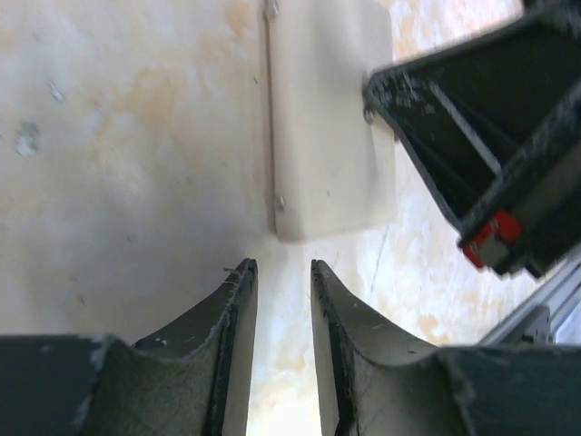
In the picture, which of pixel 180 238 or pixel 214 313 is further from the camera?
pixel 180 238

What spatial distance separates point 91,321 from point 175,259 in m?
0.032

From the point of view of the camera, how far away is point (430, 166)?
0.143m

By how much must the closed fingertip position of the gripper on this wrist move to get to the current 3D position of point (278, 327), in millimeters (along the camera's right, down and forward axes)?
(-2, 27, 17)

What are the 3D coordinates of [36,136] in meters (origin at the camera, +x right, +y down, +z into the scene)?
(-0.068, -0.022, 0.102)

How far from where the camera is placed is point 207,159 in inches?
5.46

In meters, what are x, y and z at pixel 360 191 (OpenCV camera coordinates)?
(0.032, -0.012, 0.182)

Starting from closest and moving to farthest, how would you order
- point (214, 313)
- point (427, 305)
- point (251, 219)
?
point (214, 313), point (251, 219), point (427, 305)

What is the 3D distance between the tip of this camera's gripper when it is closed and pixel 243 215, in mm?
25

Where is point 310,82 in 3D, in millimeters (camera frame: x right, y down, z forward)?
(8, -55, 159)

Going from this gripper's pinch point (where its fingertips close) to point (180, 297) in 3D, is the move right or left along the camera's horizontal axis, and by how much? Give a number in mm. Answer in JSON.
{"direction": "left", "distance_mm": 35}

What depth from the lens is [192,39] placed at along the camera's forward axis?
0.437 feet

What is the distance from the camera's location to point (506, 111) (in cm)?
12.1

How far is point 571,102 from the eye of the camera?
0.092 meters

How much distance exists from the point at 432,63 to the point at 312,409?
15.6cm

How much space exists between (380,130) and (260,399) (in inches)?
5.20

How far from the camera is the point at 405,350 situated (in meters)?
0.073

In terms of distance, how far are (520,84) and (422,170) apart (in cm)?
4.0

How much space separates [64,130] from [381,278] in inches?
6.69

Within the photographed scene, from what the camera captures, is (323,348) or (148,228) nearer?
(323,348)

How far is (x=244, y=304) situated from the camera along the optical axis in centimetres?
10.7

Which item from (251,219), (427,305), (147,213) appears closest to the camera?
(147,213)

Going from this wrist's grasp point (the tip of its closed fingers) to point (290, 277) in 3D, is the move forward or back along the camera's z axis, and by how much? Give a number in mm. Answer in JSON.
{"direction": "forward", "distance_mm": 21}

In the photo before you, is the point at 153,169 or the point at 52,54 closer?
the point at 52,54

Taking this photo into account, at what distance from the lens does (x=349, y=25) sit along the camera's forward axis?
0.562 feet

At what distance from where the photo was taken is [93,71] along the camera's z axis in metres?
0.111

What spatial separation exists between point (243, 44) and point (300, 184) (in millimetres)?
58
